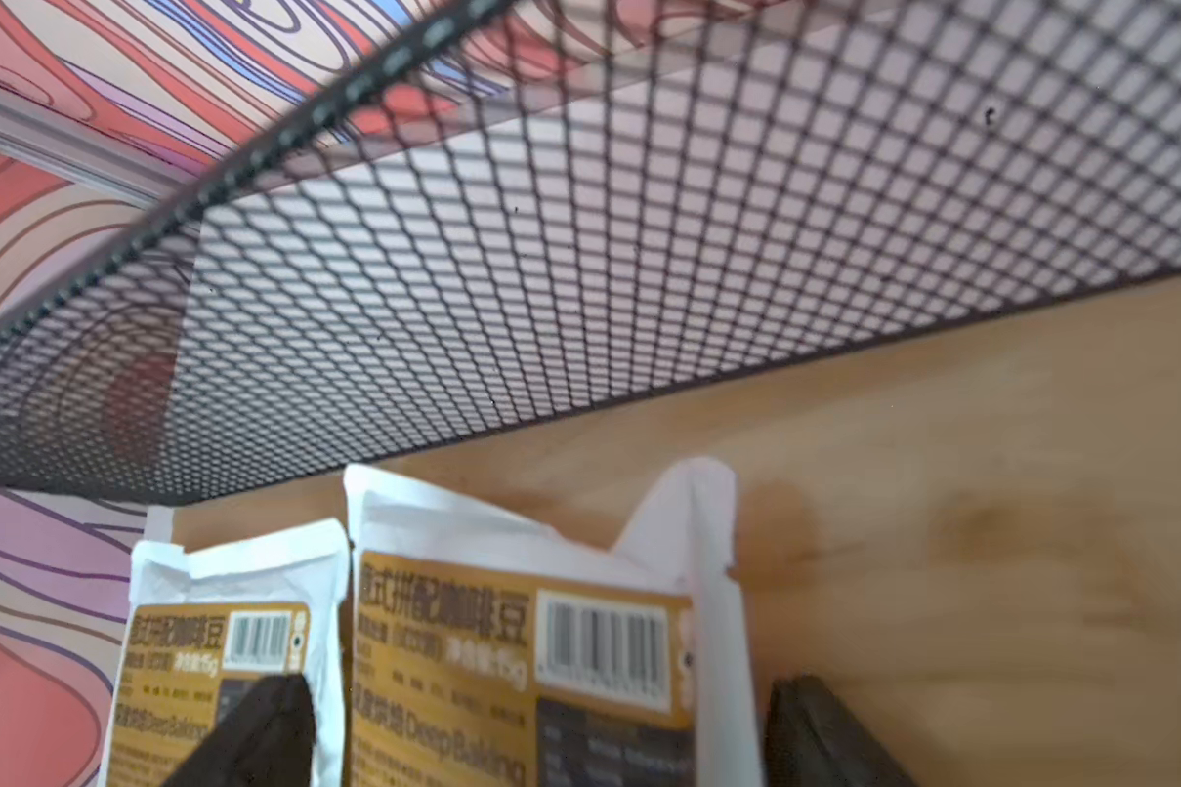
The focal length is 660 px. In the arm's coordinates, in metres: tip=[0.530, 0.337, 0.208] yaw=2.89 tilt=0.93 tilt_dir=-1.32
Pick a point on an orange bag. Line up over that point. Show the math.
Orange bag: at (538, 723)
Where the gripper would land: (558, 717)
Error right in the image ≈ -0.004 m
Error up in the image ≈ -0.001 m
Image right, in the arm's axes = (cos(yaw), sin(yaw)) = (cos(2.89), sin(2.89)) = (-0.969, 0.249)
Image up, in the arm's axes = (-sin(yaw), cos(yaw)) = (-0.249, -0.969)
Move = error right × image right + error up × image up = -0.004 × (-0.969, 0.249) + (-0.001) × (-0.249, -0.969) = (0.004, 0.000) m
New position = tip + move = (0.530, 0.337) + (0.004, 0.000) = (0.534, 0.337) m
Length of the move = √(0.004² + 0.000²) = 0.004 m
Lined up before the move (within 0.02 m)? 0.004 < 0.02, so yes
